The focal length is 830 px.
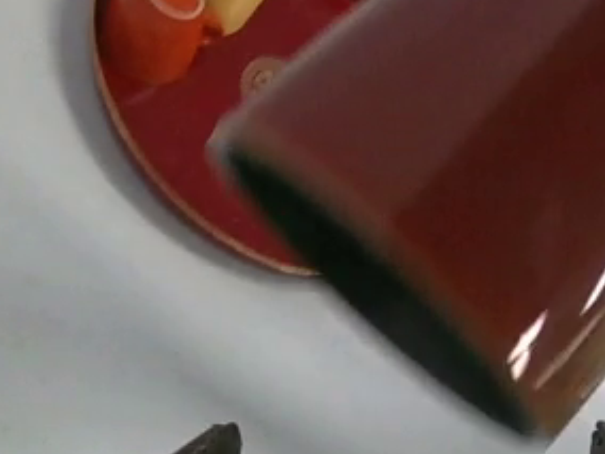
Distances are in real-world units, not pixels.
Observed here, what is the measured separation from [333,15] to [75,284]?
33.4 cm

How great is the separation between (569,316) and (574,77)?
0.103 feet

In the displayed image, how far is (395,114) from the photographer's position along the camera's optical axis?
107mm

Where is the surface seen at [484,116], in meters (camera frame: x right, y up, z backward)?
(0.023, 0.014, -0.106)

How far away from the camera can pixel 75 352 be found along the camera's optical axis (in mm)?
493

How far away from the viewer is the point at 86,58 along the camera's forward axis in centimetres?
58.0

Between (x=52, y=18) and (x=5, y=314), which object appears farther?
(x=52, y=18)

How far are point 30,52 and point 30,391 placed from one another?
21.7 cm

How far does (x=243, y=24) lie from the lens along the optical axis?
66.0cm

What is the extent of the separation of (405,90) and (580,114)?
0.02m

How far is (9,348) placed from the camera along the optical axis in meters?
0.48

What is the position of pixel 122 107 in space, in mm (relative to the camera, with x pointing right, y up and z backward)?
(-113, 75, -573)

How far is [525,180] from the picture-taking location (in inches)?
4.11

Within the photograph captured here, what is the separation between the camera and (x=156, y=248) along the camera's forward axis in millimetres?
548

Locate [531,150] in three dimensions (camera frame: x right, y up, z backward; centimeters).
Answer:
(2.9, 1.0, -10.5)

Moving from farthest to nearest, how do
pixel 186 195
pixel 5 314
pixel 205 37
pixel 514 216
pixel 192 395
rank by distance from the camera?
pixel 205 37 > pixel 186 195 > pixel 192 395 > pixel 5 314 > pixel 514 216

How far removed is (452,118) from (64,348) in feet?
1.39

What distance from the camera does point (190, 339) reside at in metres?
0.53

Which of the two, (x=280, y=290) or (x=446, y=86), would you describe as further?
(x=280, y=290)

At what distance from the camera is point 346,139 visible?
10.6 centimetres

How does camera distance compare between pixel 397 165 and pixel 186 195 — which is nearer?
pixel 397 165

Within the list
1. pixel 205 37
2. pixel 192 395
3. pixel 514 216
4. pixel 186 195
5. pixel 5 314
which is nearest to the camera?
pixel 514 216

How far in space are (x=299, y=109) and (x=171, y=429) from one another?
1.381 feet
